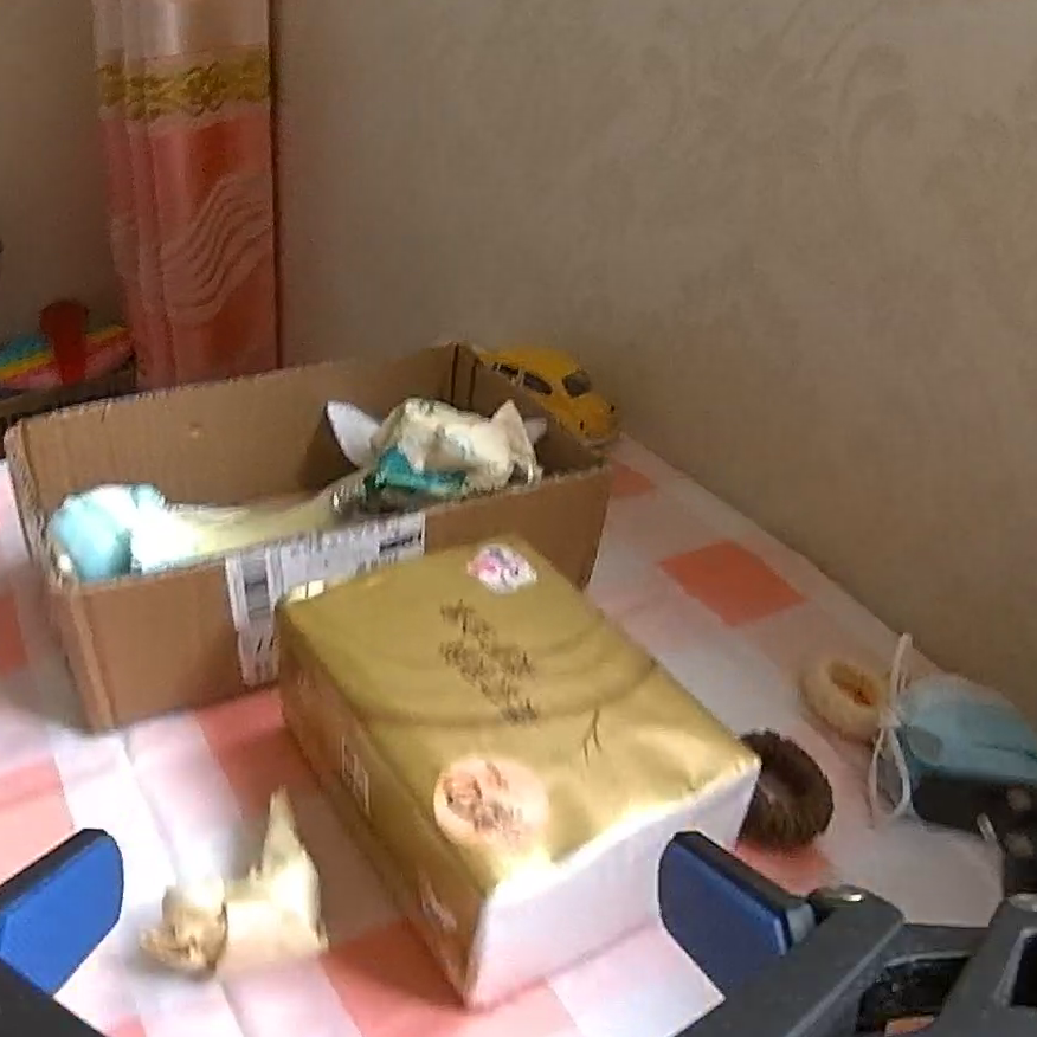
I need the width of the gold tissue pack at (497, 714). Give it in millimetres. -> The gold tissue pack at (497, 714): about 102 millimetres.
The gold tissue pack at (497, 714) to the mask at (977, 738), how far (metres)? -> approx 0.192 metres
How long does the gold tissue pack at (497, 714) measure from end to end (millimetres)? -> Roughly 144 millimetres.
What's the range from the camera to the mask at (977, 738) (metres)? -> Somewhere near 0.277 metres.
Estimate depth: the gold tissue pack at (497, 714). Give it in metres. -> Maybe 0.250 metres.
